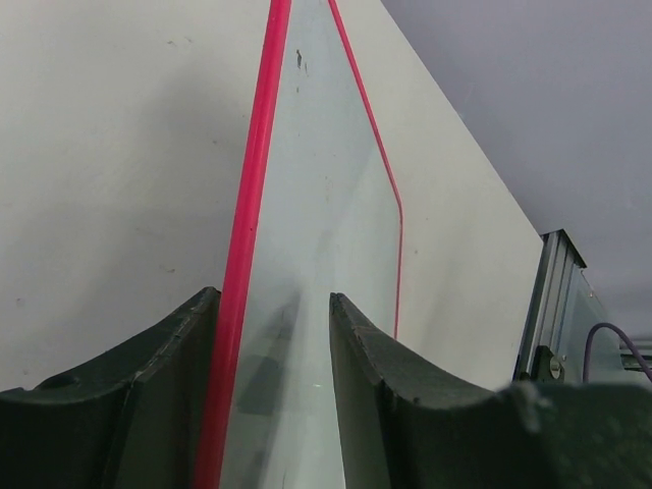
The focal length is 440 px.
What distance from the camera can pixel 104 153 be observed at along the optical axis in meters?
0.28

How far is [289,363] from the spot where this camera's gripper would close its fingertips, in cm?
2.3

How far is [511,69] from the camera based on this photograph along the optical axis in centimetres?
56.3

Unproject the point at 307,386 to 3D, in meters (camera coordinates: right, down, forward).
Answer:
(-0.007, 0.054, 0.168)

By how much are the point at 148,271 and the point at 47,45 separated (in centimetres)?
15.6

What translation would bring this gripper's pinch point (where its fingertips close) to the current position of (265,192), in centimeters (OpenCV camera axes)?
(-0.1, -3.5, -1.6)

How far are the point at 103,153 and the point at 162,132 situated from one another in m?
0.05

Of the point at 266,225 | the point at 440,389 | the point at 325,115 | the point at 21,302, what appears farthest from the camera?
the point at 21,302

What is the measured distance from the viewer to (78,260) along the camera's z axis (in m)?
0.26

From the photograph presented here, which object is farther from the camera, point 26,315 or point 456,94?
point 456,94

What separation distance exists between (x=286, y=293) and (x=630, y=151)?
609mm

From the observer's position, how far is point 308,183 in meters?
0.17

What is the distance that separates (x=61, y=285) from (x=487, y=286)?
47.7 centimetres

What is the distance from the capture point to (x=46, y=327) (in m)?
0.24

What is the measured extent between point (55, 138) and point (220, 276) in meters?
0.14

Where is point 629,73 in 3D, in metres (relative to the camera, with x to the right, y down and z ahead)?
(0.339, -0.191, 0.522)

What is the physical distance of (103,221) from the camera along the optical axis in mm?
268

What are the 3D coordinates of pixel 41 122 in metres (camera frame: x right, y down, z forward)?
(-0.173, -0.074, 0.253)

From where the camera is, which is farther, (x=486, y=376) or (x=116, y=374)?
(x=486, y=376)

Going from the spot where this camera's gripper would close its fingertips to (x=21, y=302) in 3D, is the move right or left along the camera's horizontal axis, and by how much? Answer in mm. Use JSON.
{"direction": "left", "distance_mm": 152}

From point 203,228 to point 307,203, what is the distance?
0.551ft

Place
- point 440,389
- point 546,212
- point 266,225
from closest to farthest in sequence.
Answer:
point 440,389
point 266,225
point 546,212

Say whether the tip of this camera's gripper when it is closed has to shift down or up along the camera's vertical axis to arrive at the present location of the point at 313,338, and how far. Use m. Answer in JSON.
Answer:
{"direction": "down", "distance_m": 0.019}

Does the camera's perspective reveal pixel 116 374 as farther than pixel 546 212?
No

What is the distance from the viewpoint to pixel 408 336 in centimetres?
44.7

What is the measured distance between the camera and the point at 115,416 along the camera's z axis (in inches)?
2.29

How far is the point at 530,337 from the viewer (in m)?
0.62
